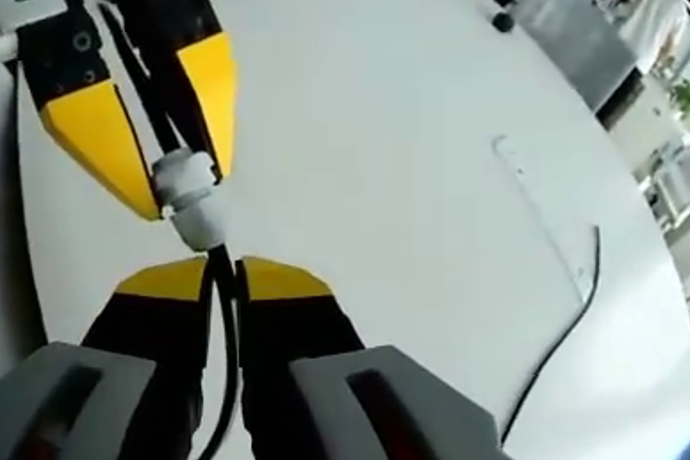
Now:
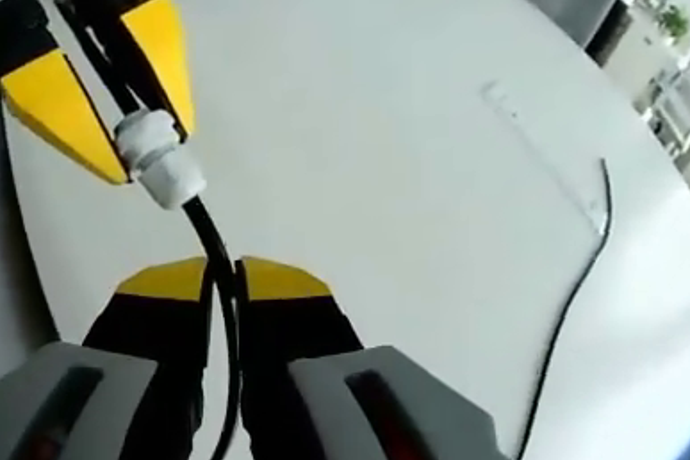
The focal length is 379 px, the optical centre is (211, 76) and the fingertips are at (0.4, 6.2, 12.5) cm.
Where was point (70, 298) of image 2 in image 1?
[64, 297]
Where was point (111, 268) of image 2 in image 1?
[109, 272]
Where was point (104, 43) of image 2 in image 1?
[149, 66]
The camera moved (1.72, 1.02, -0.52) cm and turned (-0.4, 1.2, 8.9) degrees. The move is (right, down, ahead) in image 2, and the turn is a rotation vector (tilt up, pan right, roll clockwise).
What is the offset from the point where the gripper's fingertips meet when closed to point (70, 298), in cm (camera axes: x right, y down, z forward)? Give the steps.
Match in image 1: (64, 297)
Lens distortion: too large to triangulate
Estimated depth ~ 22.5 cm
Right of the camera ~ -10.1 cm
Down from the camera ~ 16.0 cm
From the fingertips = (right, down, depth) - fingertips = (-10.1, 16.0, 22.5) - (0.4, 6.2, 12.5) = (-10.5, 9.8, 10.0) cm
If I closed now, would that point be between the fingertips? no
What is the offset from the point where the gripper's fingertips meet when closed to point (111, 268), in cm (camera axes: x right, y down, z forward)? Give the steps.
Match in image 1: (109, 272)
Lens distortion: too large to triangulate
Estimated depth ~ 24.8 cm
Right of the camera ~ -7.4 cm
Down from the camera ~ 14.2 cm
From the fingertips = (right, down, depth) - fingertips = (-7.4, 14.2, 24.8) - (0.4, 6.2, 12.5) = (-7.8, 8.0, 12.3) cm
If I closed now, would that point be between the fingertips? no
